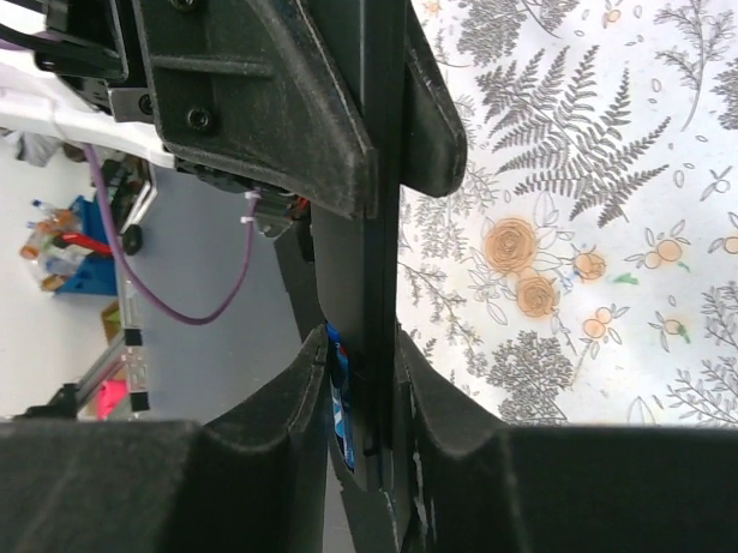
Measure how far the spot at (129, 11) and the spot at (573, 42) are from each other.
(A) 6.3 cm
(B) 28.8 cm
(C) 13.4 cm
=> (B)
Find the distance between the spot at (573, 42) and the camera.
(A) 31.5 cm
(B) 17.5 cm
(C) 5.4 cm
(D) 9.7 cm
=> (A)
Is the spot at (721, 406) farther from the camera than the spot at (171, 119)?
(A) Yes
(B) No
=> (A)
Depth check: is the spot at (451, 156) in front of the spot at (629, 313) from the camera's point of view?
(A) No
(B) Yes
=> (B)
